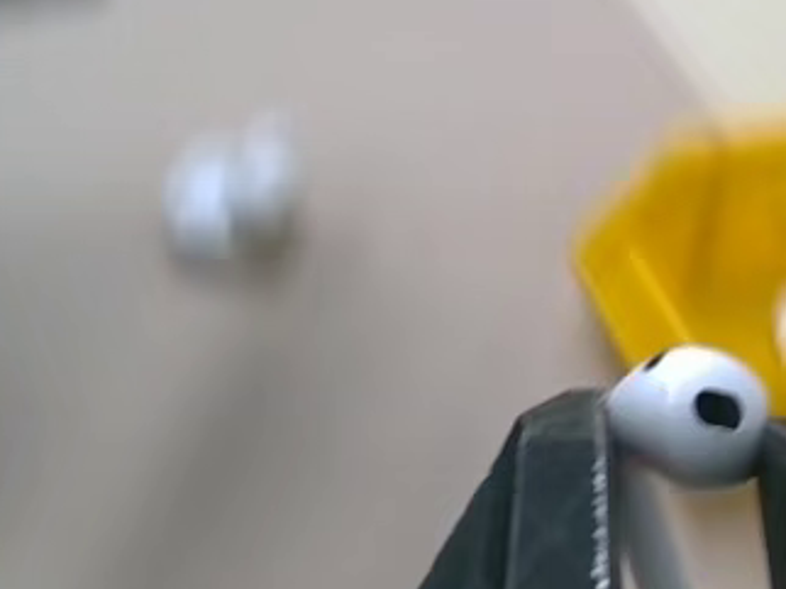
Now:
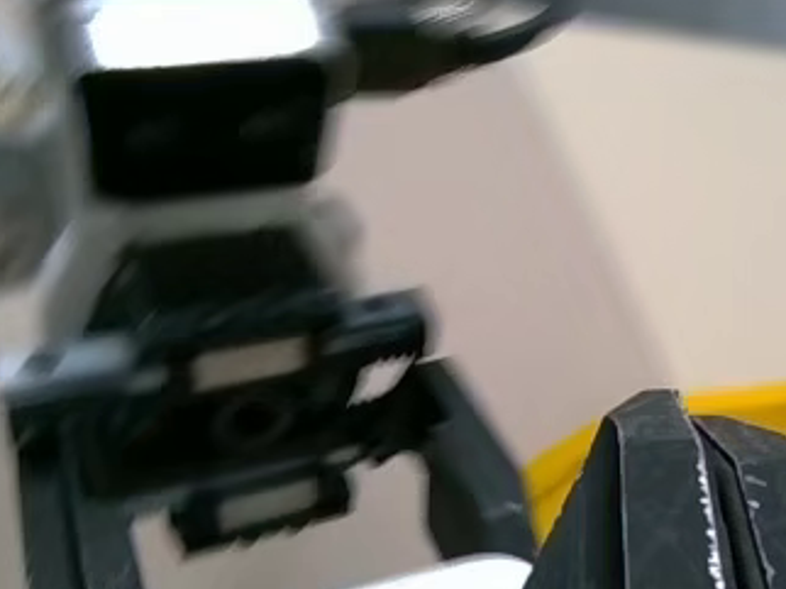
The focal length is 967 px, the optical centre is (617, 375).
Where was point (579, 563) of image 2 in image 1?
on the gripper
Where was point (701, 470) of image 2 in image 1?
on the gripper
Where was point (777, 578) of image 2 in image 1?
on the gripper
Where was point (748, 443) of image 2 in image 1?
on the gripper
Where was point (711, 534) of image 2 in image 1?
on the gripper
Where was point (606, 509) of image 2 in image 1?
on the gripper
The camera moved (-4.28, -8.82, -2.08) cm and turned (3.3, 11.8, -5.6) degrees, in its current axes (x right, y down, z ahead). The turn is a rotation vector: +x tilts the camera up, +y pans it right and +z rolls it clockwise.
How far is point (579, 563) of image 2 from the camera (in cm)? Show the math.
Match in image 1: it moves with the camera, so can't triangulate
Depth by eye ≈ 6.9 cm
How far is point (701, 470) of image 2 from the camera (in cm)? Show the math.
Match in image 1: it moves with the camera, so can't triangulate
Depth by eye ≈ 7.5 cm
